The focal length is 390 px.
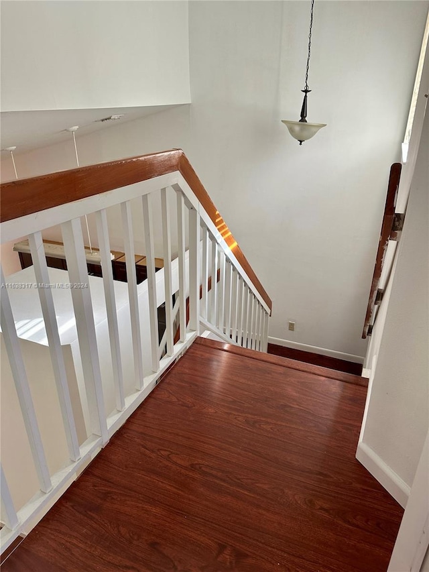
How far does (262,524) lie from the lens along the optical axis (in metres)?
1.05

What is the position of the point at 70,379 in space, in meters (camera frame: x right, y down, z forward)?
(-0.72, 0.47, 1.94)

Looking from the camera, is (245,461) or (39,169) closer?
(245,461)

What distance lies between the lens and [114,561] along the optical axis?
0.95m

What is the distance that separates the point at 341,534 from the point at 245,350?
862mm

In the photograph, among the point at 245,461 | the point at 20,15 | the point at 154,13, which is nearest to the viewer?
the point at 245,461

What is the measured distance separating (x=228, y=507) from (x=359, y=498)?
1.24ft

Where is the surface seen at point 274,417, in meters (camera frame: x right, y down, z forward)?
(0.22, 0.48, 1.41)

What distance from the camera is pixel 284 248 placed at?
4.12 m

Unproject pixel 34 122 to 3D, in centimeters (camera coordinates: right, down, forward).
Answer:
(-110, -100, 238)

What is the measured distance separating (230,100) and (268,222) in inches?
48.2

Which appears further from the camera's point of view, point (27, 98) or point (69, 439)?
point (27, 98)

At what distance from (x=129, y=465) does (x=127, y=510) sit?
0.48ft

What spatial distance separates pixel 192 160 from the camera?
4086 mm

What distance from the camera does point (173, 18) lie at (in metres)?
3.29

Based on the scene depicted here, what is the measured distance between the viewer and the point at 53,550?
3.16 feet

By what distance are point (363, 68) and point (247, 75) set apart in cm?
100

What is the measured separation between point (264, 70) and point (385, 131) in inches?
47.0

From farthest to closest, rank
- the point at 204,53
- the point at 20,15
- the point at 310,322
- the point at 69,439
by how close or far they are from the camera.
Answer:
the point at 310,322
the point at 204,53
the point at 20,15
the point at 69,439

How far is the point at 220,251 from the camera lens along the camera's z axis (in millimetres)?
1972

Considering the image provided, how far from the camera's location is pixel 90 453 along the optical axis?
3.76 ft

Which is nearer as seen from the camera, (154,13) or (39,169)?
(154,13)

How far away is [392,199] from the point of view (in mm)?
1123
